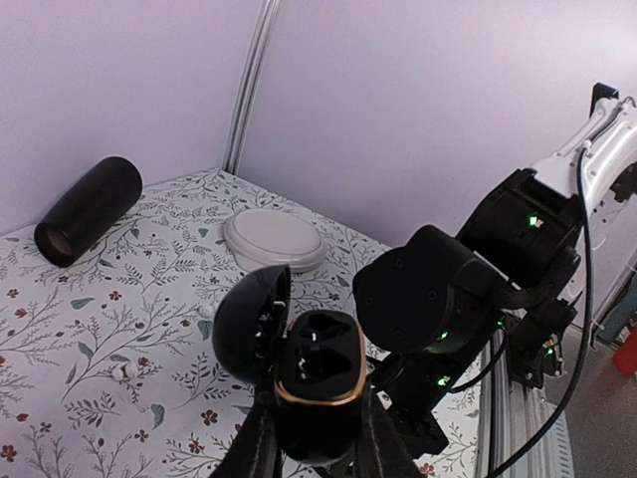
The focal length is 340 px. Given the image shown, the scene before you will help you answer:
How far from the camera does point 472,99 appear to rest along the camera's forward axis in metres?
0.607

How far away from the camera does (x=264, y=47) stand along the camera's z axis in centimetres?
74.7

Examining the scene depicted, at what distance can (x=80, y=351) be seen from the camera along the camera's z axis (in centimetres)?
28.4

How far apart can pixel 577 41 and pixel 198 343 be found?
2.775ft

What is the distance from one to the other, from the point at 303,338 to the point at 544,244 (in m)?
0.186

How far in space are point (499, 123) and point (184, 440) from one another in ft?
2.395

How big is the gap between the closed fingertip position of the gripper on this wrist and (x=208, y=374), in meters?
0.274

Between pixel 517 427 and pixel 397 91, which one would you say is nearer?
pixel 517 427

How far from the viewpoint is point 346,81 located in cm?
70.1

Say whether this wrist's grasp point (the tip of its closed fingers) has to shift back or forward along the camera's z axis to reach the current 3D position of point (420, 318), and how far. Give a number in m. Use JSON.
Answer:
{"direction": "forward", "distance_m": 0.069}

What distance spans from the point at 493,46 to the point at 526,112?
0.490 feet

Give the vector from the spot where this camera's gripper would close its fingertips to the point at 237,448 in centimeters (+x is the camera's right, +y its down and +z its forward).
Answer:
(-1.8, -0.3, -2.8)

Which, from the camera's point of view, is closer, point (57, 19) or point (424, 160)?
point (57, 19)

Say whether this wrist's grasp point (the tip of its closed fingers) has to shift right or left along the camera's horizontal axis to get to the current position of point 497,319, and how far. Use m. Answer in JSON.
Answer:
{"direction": "right", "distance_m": 0.128}

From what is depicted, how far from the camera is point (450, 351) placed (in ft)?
0.574

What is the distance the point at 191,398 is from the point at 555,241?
338 millimetres

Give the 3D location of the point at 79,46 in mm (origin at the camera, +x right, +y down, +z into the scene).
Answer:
(-357, -284, 371)

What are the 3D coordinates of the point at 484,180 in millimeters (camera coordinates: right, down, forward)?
(356, -113, 651)

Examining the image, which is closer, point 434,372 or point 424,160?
point 434,372

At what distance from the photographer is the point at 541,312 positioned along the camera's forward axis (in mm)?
452

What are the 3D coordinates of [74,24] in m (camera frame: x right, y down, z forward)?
(-0.354, -0.308, 0.343)

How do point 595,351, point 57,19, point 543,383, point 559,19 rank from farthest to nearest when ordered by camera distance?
point 595,351
point 559,19
point 543,383
point 57,19

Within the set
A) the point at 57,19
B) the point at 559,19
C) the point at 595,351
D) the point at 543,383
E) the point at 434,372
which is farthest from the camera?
the point at 595,351

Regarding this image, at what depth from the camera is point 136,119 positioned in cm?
54.8

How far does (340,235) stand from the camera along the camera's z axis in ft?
2.319

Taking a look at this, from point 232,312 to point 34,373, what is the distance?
1.063 ft

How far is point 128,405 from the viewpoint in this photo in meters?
0.258
